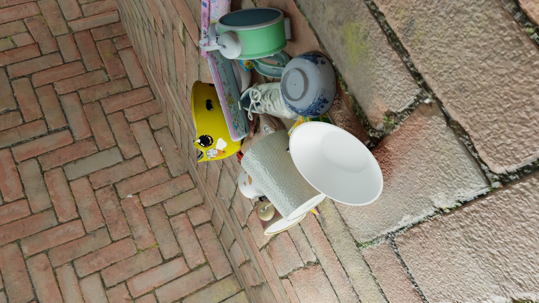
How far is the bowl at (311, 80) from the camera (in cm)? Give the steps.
Edges: (308, 51), (308, 117)
Physical span ≈ 11.1 cm
Apparent span = 117 - 51 = 66 px
Focal length ≈ 390 px
Distance = focal length × physical span / apparent span = 390 × 11.1 / 66 = 65.6 cm
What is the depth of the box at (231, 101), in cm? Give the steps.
Edges: (215, 50), (242, 139)
Physical span ≈ 22.4 cm
Apparent span = √((242 - 215)² + (139 - 50)²) = 93 px
Distance = focal length × physical span / apparent span = 390 × 22.4 / 93 = 93.9 cm
